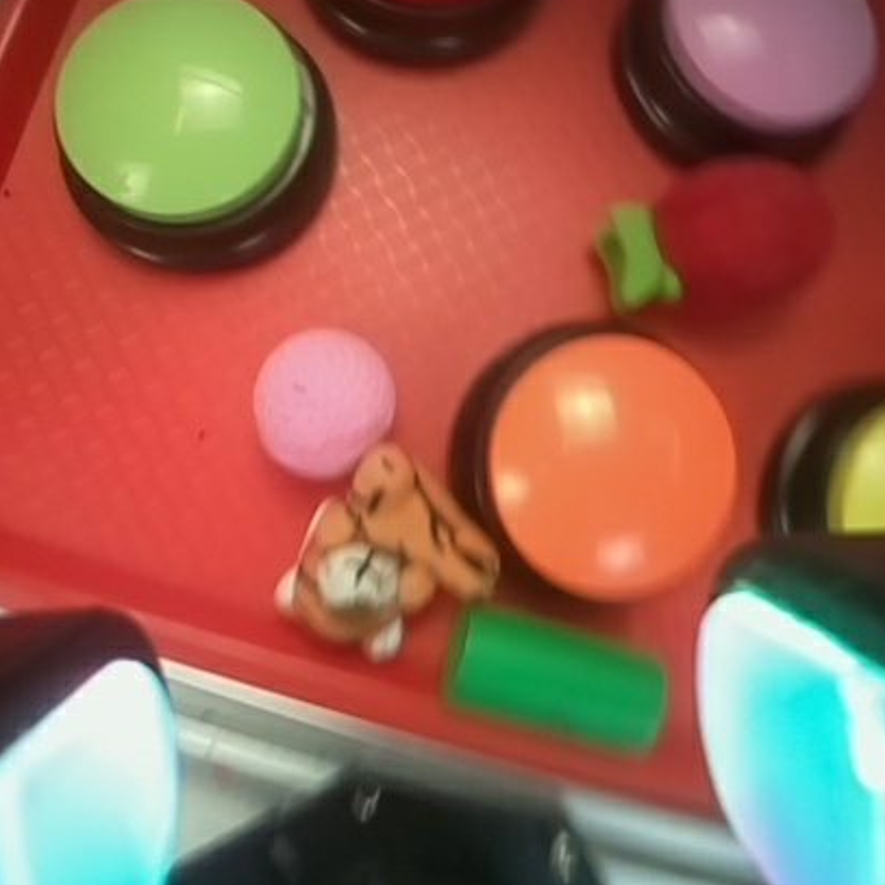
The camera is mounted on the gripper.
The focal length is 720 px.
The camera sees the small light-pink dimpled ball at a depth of 19 centimetres.
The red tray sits 21 centimetres from the camera.
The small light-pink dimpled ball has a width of 4 centimetres.
